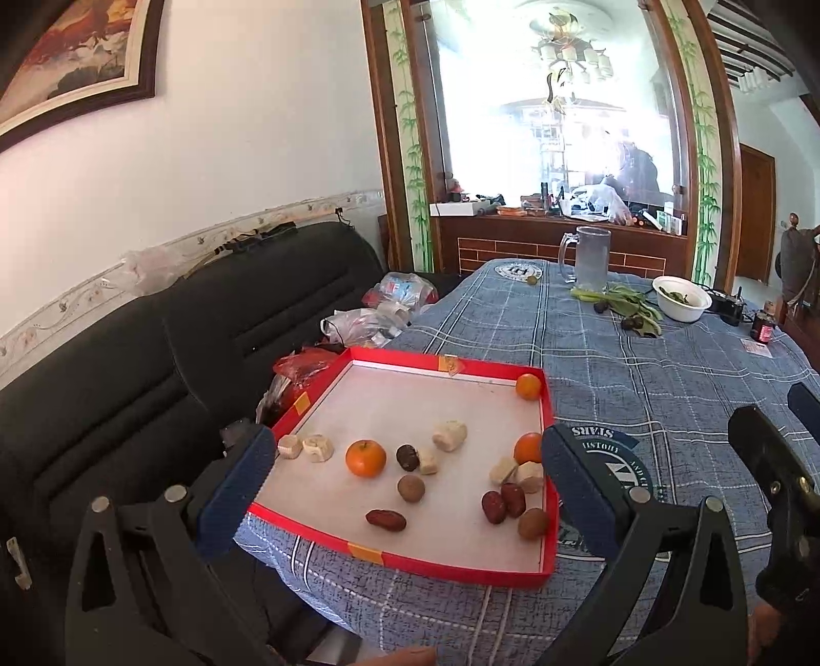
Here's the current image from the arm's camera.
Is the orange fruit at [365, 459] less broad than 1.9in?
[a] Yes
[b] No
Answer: [a] Yes
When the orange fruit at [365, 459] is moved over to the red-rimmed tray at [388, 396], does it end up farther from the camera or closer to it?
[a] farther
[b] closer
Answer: [a] farther
